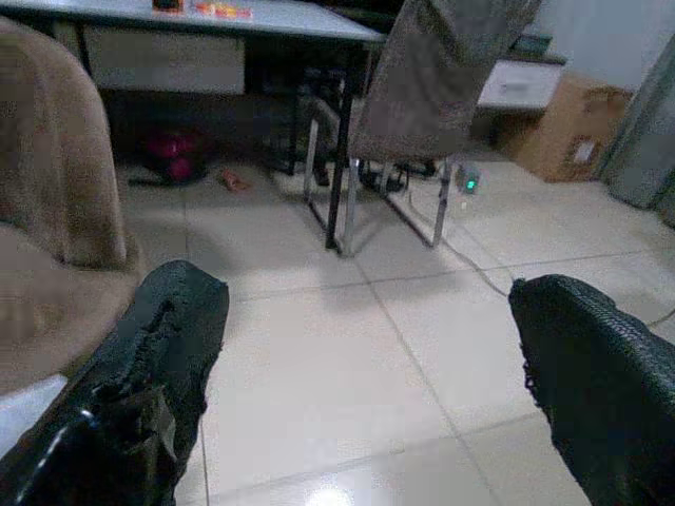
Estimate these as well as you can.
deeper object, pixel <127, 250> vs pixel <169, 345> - pixel <127, 250>
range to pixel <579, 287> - 83 mm
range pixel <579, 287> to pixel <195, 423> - 76 mm
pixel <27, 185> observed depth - 694 mm
